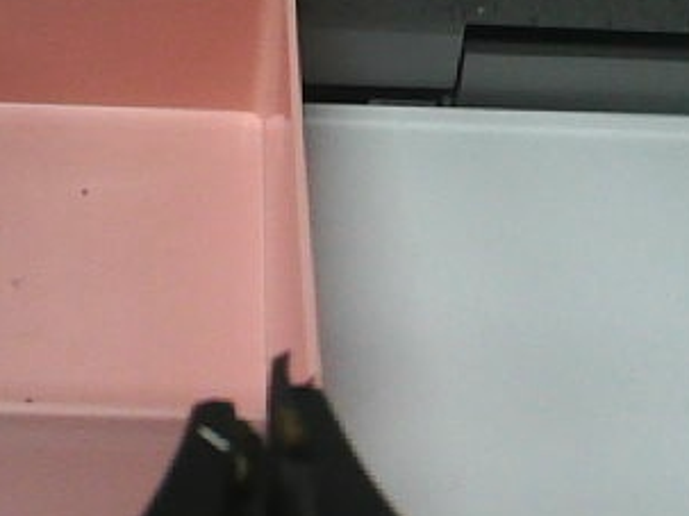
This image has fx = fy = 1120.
**Would point (321,135) be more than 100 cm from the camera in this shot? Format: JSON**
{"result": false}

**Point (676,207): less than 28 cm from camera? Format: JSON**
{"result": false}

**How far away from the viewer does point (587,342) sit, in cm? Format: JSON**
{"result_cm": 49.8}

